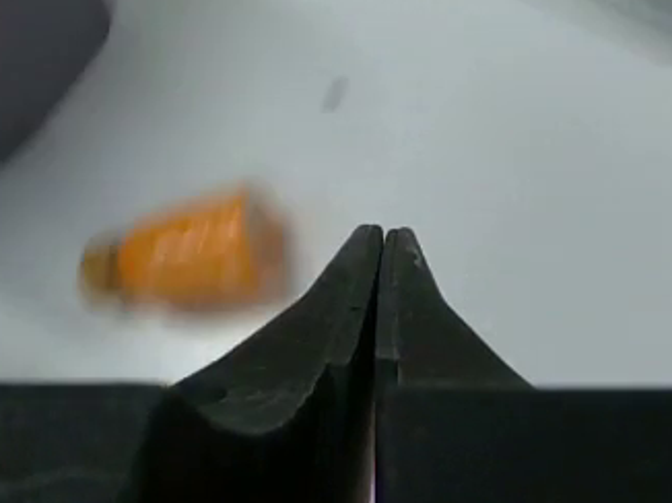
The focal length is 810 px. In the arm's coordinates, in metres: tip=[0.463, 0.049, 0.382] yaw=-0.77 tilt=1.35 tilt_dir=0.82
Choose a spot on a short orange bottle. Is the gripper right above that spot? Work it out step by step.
Short orange bottle: at (213, 250)
Spot straight below the gripper: (446, 459)
Offset right in the image ~ -0.133 m
Offset up in the image ~ 0.107 m
Image right, in the arm's axes = (cos(yaw), sin(yaw)) = (cos(-0.77), sin(-0.77)) = (0.718, -0.696)
Image up, in the arm's axes = (-sin(yaw), cos(yaw)) = (0.696, 0.718)
Move = offset right * image right + offset up * image up = -0.133 * (0.718, -0.696) + 0.107 * (0.696, 0.718) = (-0.021, 0.169) m
New position = tip + move = (0.463, 0.049) + (-0.021, 0.169) = (0.442, 0.218) m
Length of the move = sqrt((-0.021)**2 + 0.169**2) = 0.170 m
Lined up (within 0.02 m)? 0.170 >= 0.02, so no
